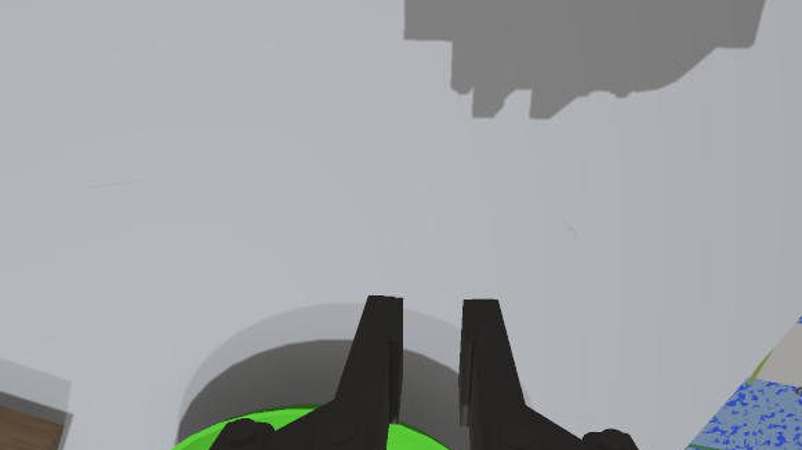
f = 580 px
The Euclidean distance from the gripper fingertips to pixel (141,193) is 17.0 centimetres.
